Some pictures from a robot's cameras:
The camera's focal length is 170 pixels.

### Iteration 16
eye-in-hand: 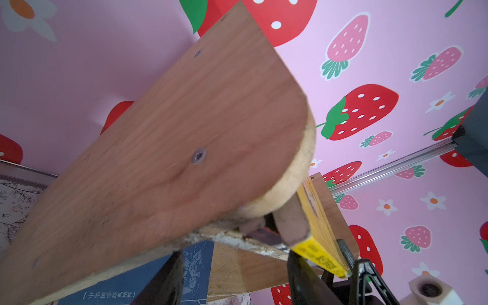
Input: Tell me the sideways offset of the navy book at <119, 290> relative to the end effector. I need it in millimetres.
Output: Left: 122 mm.

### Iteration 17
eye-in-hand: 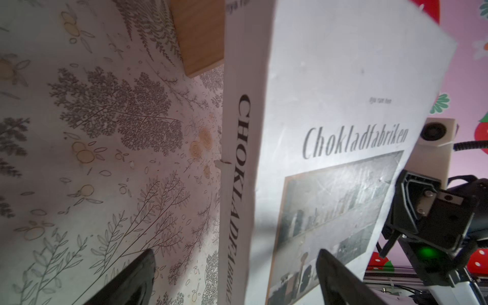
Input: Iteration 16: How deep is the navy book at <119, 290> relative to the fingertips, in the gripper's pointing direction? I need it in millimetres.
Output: 42 mm.
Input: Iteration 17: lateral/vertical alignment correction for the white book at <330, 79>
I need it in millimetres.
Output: Right: 42 mm; up: 84 mm.
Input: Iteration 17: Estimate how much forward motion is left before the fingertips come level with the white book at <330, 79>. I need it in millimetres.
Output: 21 mm.
